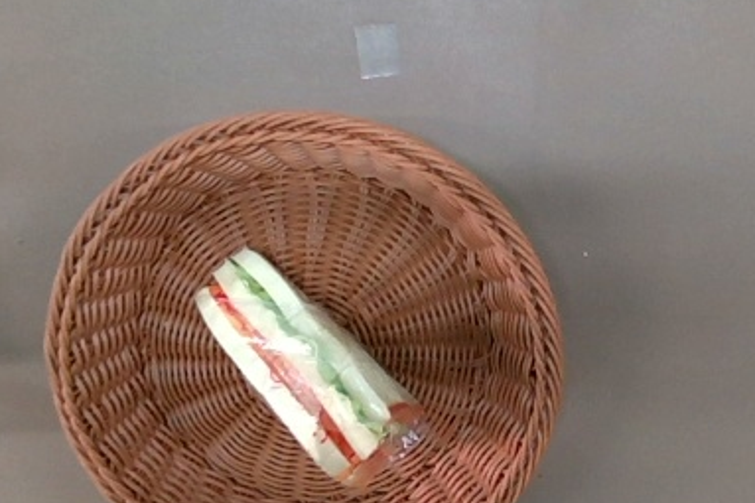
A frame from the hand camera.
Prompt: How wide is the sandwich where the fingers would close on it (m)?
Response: 0.054 meters

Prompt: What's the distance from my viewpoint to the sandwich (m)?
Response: 0.396 meters

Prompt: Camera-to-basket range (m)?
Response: 0.454 meters

